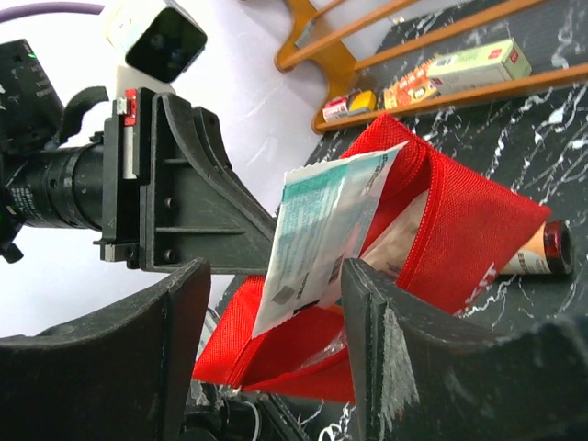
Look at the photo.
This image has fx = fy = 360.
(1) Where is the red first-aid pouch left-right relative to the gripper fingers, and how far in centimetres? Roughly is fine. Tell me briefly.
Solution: Looks like 9 centimeters to the right.
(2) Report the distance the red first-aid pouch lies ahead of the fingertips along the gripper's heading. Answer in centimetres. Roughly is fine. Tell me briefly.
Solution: Looks like 2 centimeters.
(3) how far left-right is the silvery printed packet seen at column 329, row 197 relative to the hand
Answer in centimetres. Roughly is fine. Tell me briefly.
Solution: 2 centimeters to the right.
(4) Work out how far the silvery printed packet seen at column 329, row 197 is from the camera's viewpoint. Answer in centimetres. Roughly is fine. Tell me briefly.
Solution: 13 centimeters, roughly.
